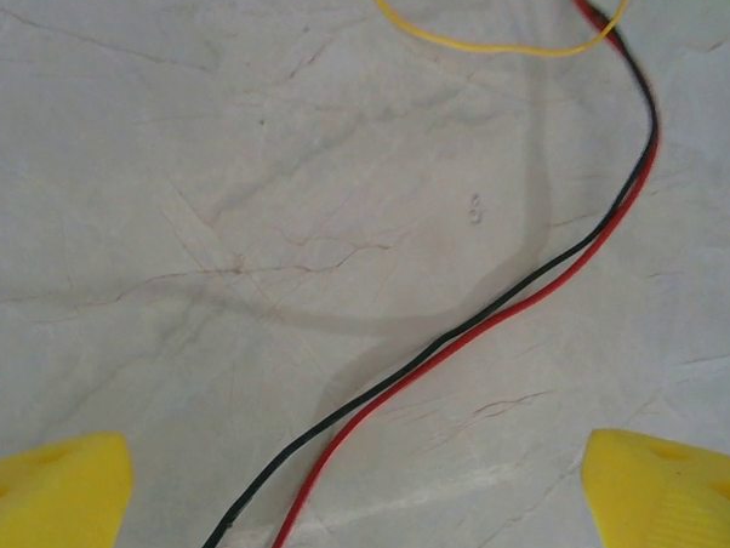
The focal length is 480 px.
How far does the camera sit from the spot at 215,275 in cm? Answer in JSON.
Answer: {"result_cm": 14.7}
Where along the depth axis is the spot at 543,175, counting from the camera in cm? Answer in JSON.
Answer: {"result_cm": 18.9}
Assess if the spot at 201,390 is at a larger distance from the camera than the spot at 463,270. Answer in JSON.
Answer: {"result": false}
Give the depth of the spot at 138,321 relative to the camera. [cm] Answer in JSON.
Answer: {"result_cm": 13.9}
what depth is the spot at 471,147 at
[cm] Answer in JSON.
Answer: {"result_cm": 18.1}
